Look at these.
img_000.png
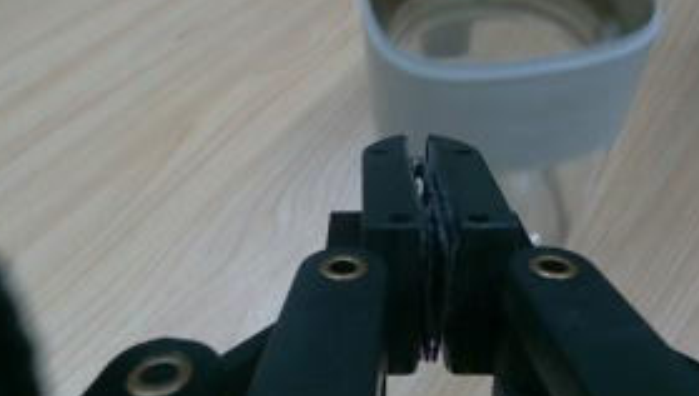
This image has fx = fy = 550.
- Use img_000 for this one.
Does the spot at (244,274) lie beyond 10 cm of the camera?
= yes
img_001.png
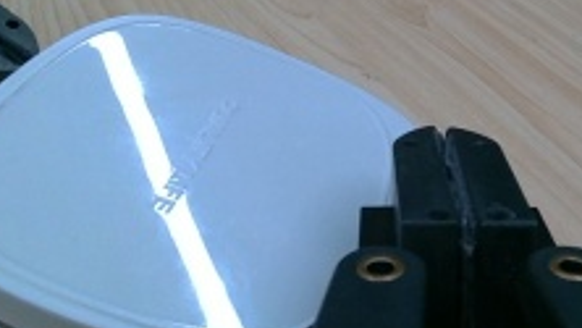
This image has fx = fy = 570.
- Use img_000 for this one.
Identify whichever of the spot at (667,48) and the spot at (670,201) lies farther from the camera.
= spot at (667,48)
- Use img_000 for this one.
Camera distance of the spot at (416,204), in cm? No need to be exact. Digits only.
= 9
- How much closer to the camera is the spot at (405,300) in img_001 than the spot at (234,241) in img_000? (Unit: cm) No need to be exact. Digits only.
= 16
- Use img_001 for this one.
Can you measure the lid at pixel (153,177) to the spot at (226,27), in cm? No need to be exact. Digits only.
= 28
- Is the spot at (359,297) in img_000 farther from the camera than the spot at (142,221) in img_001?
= no
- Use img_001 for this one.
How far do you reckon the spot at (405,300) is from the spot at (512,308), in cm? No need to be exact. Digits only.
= 2
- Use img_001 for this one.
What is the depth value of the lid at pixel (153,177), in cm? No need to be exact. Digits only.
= 11
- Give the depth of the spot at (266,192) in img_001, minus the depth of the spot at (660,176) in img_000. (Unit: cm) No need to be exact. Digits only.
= -11
